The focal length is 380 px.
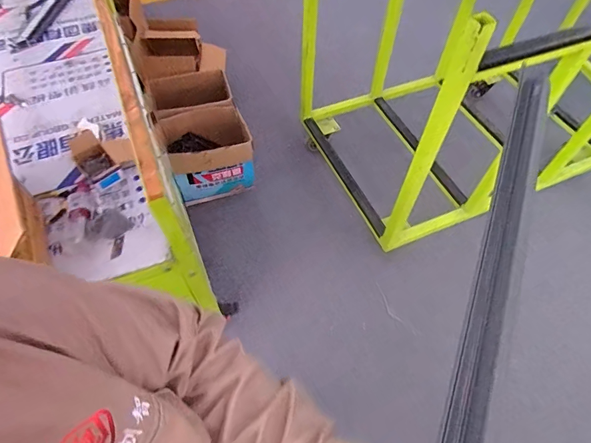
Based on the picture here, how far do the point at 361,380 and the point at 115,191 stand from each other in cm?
102.3

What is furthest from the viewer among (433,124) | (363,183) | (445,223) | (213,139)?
(363,183)

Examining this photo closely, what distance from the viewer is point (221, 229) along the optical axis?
1.788 metres

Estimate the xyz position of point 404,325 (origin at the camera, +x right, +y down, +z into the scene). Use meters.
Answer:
(0.421, 0.403, 1.472)

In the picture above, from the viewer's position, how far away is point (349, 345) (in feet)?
4.768

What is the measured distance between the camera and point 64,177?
3.522ft

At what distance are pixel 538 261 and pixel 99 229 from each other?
2571 mm

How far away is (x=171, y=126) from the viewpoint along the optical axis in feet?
5.400

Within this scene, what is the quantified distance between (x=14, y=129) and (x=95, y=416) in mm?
1233

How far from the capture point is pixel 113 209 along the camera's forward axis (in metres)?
1.011

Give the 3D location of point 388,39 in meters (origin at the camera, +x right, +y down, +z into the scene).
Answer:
(0.407, -0.795, 1.668)

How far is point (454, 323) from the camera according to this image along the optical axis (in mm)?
1404

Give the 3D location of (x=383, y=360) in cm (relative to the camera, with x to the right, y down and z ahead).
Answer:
(33.2, 52.2, 143.2)

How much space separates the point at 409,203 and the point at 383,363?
2.027ft

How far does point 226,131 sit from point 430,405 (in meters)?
1.340

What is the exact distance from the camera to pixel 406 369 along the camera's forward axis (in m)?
1.392

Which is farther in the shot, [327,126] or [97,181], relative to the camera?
[327,126]

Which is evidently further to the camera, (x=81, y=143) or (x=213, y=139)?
(x=213, y=139)

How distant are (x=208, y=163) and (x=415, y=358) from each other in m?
1.107

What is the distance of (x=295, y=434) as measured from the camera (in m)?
0.323

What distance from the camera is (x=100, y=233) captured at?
967 mm

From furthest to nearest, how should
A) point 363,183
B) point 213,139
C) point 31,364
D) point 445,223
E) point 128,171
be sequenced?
1. point 363,183
2. point 213,139
3. point 445,223
4. point 128,171
5. point 31,364

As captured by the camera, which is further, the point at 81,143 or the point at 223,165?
the point at 223,165
